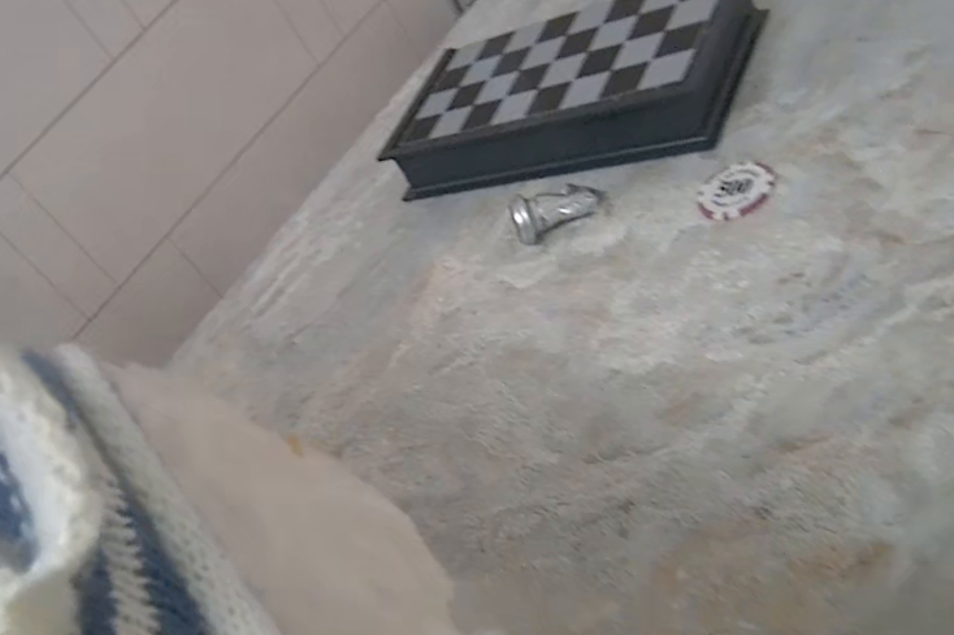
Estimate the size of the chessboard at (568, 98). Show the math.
Physical size ≈ 26.2 cm
Opposite edges: (379, 154), (753, 44)
Size in the image = √((753 − 379)² + (154 − 44)²) = 390 px
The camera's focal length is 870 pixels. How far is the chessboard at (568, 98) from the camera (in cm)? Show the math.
Distance from the camera = focal length × physical size / size in the image = 870 × 26.2 / 390 = 58.4 cm
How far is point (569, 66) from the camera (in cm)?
58.0
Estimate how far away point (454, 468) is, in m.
0.47
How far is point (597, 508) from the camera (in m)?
0.40
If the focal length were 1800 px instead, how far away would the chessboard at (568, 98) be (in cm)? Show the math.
Distance from the camera = focal length × physical size / size in the image = 1800 × 26.2 / 390 = 120.9 cm
